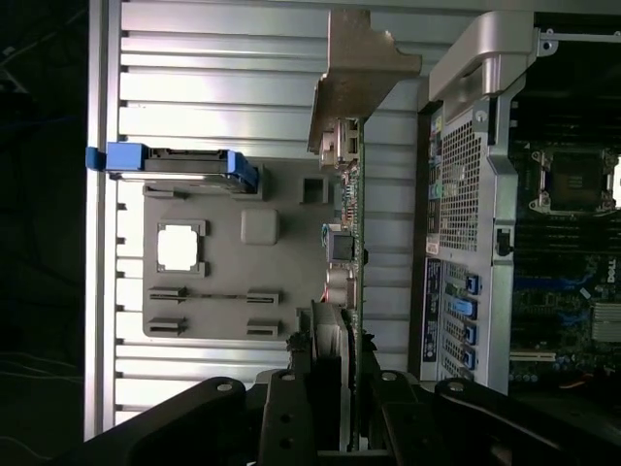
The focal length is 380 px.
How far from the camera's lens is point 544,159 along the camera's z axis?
0.426 metres

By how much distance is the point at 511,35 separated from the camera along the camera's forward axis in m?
0.275

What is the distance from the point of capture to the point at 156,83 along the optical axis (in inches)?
17.50

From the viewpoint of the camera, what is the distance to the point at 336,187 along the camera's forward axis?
0.441 metres

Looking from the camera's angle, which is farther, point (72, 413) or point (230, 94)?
point (72, 413)

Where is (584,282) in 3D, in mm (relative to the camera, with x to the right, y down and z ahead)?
(315, 51, 433)

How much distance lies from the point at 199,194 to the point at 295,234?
0.120 meters

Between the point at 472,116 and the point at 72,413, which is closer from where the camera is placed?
the point at 472,116

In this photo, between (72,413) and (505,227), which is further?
(72,413)

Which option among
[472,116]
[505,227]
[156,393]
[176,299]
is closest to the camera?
[505,227]

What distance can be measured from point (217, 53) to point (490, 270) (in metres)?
0.375

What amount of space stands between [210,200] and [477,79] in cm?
29.7

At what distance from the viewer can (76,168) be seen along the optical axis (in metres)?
1.300

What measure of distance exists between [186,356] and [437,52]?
463mm

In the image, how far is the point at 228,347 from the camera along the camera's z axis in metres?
0.455

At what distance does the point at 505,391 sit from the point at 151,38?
50.7cm

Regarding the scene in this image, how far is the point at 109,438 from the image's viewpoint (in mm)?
78

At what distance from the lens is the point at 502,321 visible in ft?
0.929

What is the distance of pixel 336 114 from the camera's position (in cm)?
13.2

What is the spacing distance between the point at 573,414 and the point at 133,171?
0.472 meters

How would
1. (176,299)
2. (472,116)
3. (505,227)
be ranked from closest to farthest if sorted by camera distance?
1. (505,227)
2. (472,116)
3. (176,299)

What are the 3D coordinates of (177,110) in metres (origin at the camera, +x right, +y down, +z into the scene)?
(-0.155, -0.150, 0.445)

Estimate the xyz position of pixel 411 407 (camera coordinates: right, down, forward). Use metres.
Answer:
(0.024, 0.040, 0.090)
